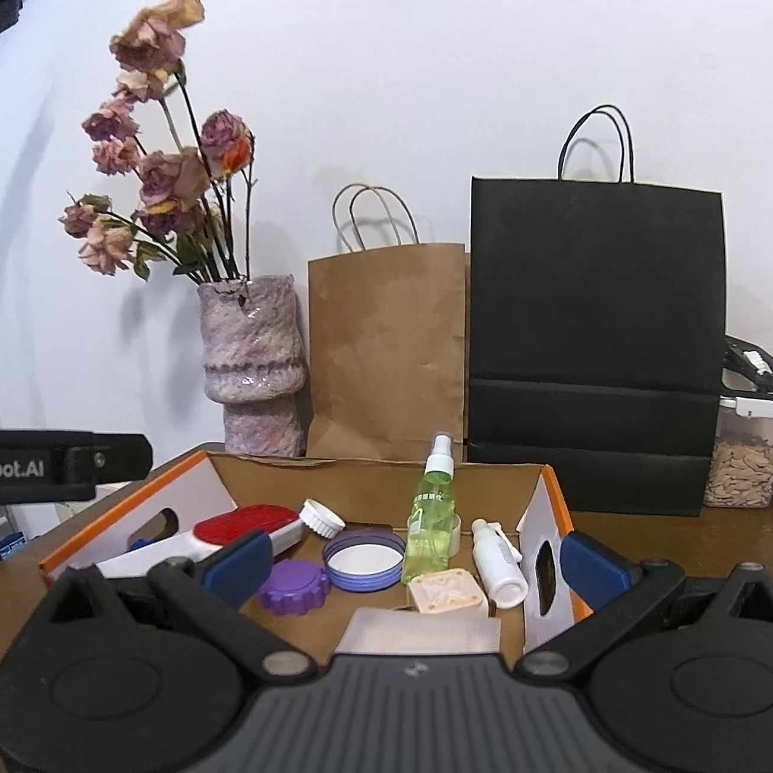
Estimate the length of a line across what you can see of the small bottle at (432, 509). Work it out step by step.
Real span ≈ 3.2 cm
Endpoints: (412, 507), (454, 512)
Span in the image = sqrt((454 - 412)^2 + (512 - 507)^2) = 42 px
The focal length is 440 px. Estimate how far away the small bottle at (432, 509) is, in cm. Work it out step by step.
Depth = focal length * real span / span in the image = 440 * 3.2 / 42 = 33.5 cm
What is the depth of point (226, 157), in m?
0.303
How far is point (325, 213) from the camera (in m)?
0.525
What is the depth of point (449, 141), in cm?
45.4
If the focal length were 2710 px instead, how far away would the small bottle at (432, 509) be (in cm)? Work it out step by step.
Depth = focal length * real span / span in the image = 2710 * 3.2 / 42 = 206.5 cm
